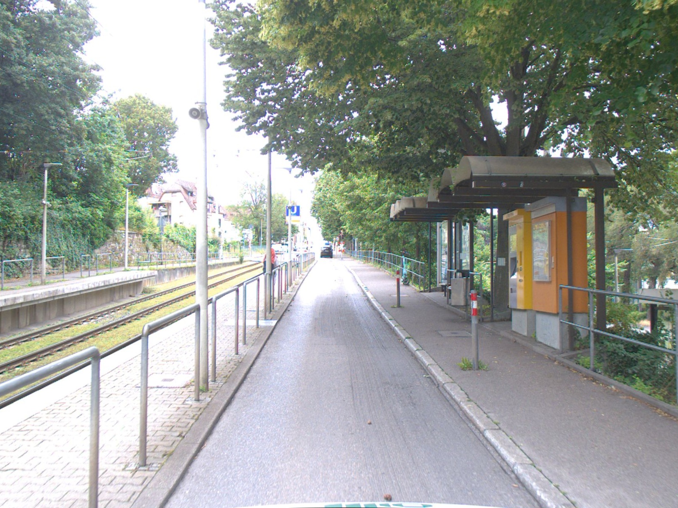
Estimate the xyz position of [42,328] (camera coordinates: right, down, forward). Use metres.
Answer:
(-9.49, 2.26, 21.99)

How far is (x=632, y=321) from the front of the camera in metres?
9.31

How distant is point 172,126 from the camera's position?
63840 mm

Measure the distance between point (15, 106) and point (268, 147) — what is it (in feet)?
65.6

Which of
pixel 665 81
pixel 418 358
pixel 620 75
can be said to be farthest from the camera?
pixel 418 358

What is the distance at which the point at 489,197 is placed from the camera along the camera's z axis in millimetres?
12379

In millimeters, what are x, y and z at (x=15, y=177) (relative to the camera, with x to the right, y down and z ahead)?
(-14373, -3248, 30518)

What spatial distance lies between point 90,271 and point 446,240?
1688 cm

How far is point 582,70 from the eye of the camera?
7.40 metres

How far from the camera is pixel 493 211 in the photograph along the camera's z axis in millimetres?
13925

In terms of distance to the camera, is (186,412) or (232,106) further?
(232,106)

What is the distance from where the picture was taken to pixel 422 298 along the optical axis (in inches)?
787

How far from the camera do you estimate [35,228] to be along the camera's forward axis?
29.2m

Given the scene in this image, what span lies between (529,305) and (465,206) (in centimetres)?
331

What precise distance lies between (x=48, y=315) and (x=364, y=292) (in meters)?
10.9

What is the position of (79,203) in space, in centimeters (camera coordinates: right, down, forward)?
(-1359, -251, 3581)

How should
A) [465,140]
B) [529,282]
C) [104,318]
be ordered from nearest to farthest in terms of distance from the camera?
[529,282] → [465,140] → [104,318]

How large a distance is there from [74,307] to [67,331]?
16.9ft

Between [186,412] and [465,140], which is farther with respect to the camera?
[465,140]

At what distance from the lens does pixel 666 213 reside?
2904 inches

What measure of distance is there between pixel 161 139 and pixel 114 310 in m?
40.2

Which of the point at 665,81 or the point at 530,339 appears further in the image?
the point at 530,339

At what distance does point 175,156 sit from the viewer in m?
66.3
